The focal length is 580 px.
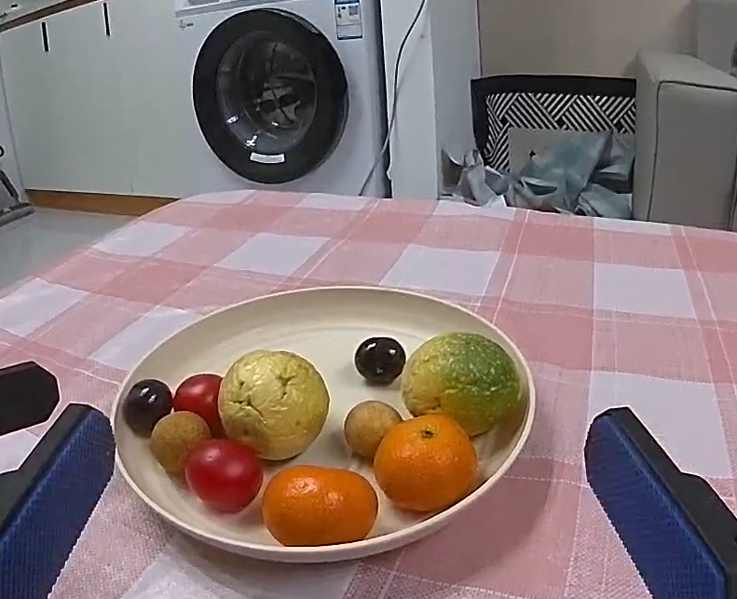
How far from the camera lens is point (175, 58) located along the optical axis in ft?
5.278

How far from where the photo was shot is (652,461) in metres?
0.090

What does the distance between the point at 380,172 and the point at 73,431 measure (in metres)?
1.426

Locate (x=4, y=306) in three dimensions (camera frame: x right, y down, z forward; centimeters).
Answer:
(-30.3, 1.1, 40.8)

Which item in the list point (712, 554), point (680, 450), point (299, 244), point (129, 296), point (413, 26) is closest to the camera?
point (712, 554)

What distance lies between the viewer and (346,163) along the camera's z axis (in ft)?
4.809

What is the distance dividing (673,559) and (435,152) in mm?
1401

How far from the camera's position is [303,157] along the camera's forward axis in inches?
56.96

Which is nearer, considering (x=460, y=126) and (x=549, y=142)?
(x=460, y=126)

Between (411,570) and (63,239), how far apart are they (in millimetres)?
2044

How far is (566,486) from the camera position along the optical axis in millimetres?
228

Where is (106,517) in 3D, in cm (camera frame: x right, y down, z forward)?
(-11.5, 9.9, 22.2)

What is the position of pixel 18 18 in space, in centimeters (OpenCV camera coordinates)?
(-146.7, -115.3, 184.3)

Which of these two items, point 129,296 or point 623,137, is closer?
point 129,296

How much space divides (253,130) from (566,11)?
3.421 feet

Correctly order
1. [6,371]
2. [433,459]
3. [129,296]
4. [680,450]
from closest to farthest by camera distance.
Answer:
[6,371] → [433,459] → [680,450] → [129,296]

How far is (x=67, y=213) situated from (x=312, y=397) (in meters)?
2.310

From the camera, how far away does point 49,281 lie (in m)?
0.447

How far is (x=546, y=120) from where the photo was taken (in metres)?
1.710

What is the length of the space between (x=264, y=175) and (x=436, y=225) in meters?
1.100

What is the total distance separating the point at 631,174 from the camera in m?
1.608

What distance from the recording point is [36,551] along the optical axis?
0.074 meters

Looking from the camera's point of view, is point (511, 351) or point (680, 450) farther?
point (511, 351)
